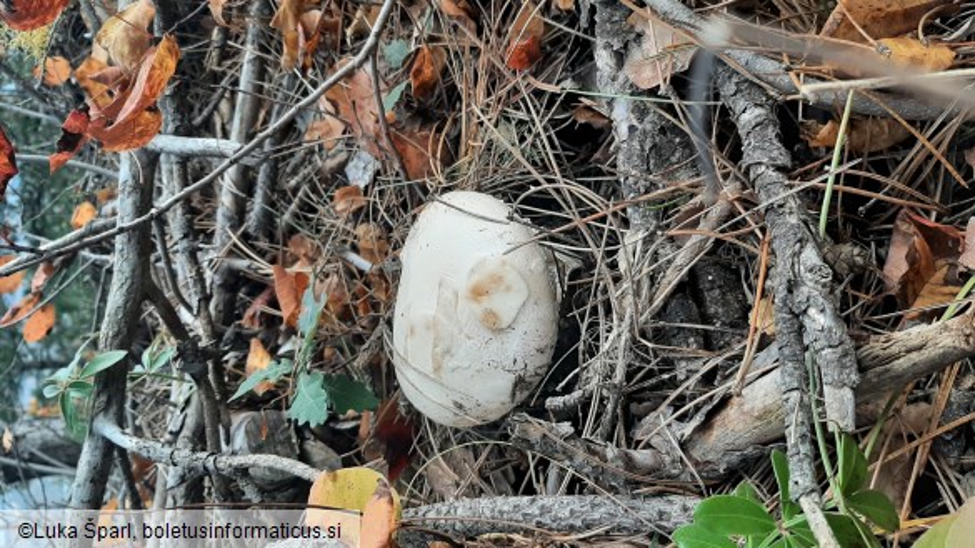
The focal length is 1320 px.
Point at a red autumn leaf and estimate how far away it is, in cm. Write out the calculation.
Position in the image: (127, 130)
Edges: (92, 137), (162, 120)
Apparent span = sqrt((162 - 92)**2 + (137 - 120)**2) = 72 px
Actual span ~ 2.8 cm
Distance = focal length * actual span / apparent span = 1320 * 2.8 / 72 = 51.3 cm
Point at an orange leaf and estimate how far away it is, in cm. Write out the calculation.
Position in the image: (152, 77)
Edges: (117, 122), (175, 40)
Apparent span = sqrt((175 - 117)**2 + (122 - 40)**2) = 100 px
Actual span ~ 4.0 cm
Distance = focal length * actual span / apparent span = 1320 * 4.0 / 100 = 52.8 cm
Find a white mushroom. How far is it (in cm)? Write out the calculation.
Position in the image: (472, 312)
Edges: (469, 425), (475, 192)
Apparent span = sqrt((475 - 469)**2 + (425 - 192)**2) = 233 px
Actual span ~ 9.0 cm
Distance = focal length * actual span / apparent span = 1320 * 9.0 / 233 = 51.0 cm
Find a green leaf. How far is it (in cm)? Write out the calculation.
Position in the image: (734, 515)
Edges: (694, 510), (774, 522)
Apparent span = sqrt((774 - 694)**2 + (522 - 510)**2) = 81 px
Actual span ~ 2.5 cm
Distance = focal length * actual span / apparent span = 1320 * 2.5 / 81 = 40.7 cm
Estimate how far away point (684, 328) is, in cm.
48.9
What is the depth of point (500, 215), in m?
0.516
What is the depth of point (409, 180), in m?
0.568
